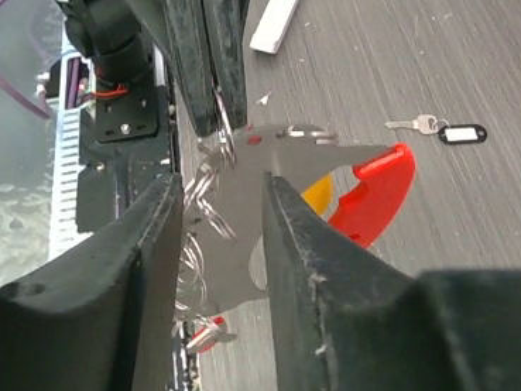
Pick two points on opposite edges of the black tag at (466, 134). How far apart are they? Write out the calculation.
True span: about 4.9 cm
Endpoints: (438, 134), (487, 134)
Span in pixels = 487 - 438 = 49 px
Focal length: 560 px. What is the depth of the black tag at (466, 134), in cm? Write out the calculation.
Distance from the camera = focal length * true span / span in pixels = 560 * 4.9 / 49 = 56.0 cm
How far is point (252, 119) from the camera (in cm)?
60.8
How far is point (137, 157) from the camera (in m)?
0.60
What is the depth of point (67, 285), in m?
0.07
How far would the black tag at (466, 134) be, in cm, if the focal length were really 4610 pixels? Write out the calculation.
Distance from the camera = focal length * true span / span in pixels = 4610 * 4.9 / 49 = 461.0 cm
